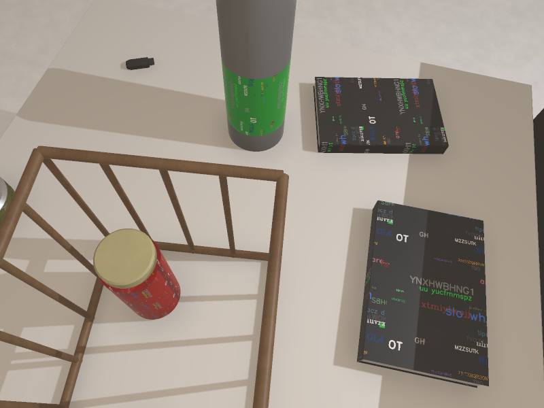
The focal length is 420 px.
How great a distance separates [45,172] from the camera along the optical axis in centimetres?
61.4

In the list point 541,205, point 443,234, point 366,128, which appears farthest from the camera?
point 541,205

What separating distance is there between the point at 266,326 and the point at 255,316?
231 millimetres

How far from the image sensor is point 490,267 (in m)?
0.571

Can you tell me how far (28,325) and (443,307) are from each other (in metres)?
0.510

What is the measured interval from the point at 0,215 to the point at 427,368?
1.872 ft

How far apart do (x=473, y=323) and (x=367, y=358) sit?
0.140 m

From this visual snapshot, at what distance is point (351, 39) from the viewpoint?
164.1 centimetres

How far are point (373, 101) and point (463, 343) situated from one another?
376 mm

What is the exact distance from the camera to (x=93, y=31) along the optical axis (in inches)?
29.41

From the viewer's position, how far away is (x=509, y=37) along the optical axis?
1.676m

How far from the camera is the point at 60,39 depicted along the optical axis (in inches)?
62.36

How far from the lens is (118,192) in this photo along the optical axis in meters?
0.422

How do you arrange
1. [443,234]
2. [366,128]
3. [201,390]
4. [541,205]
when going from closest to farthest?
[201,390]
[443,234]
[366,128]
[541,205]

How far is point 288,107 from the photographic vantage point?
685mm

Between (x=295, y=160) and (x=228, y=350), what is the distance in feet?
0.950

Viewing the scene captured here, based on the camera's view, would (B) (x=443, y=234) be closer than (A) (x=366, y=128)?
Yes

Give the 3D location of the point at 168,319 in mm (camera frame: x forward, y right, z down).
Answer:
(525, -129, 144)

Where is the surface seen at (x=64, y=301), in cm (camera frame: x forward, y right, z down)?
(44.0, -21.8, 10.2)

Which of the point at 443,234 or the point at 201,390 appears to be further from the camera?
the point at 443,234

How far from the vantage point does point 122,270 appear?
397 millimetres

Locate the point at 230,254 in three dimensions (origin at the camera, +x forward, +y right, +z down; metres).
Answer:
(0.554, -0.054, 0.067)

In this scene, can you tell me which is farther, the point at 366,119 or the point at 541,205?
the point at 541,205
